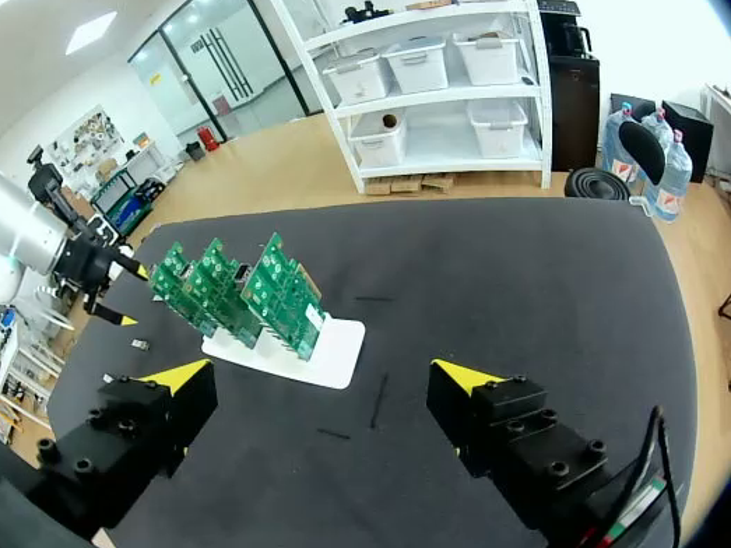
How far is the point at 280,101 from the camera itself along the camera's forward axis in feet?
10.250

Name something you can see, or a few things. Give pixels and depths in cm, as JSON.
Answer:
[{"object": "white stand", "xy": [323, 351], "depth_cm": 31.5}]

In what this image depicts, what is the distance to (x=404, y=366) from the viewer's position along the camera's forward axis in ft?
0.919

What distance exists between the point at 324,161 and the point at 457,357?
2213 millimetres

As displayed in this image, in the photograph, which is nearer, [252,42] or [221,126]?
[252,42]

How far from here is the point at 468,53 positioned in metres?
0.969

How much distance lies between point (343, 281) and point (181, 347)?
27.4 centimetres

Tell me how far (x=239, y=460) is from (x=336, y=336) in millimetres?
181

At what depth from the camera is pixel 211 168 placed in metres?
3.086

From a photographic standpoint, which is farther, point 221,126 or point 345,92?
point 221,126

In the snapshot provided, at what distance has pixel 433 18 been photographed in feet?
3.804

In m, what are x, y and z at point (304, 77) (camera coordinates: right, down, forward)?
(-0.653, -2.271, 2.807)

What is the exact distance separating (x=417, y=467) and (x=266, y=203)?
2122 millimetres

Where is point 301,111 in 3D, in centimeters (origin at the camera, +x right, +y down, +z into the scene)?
(-75.3, -201.7, 318.9)

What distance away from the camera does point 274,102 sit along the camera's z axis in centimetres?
314.6

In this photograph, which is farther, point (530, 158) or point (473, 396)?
point (530, 158)

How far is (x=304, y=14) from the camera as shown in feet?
6.528

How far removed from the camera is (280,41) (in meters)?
2.448
